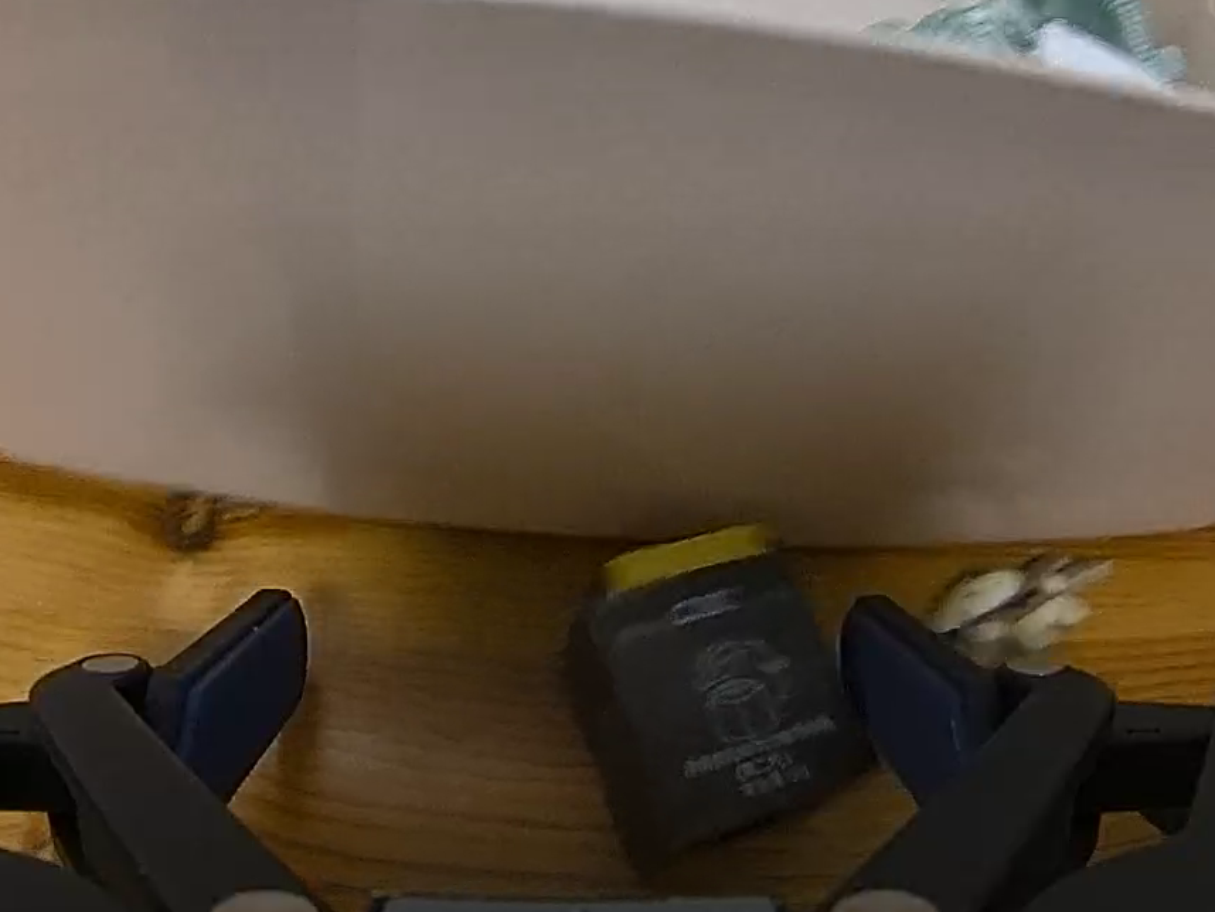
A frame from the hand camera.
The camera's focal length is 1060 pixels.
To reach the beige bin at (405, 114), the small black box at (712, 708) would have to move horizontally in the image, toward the left.
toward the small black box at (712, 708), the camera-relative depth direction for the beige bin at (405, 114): farther
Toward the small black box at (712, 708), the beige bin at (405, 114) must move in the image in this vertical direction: down.
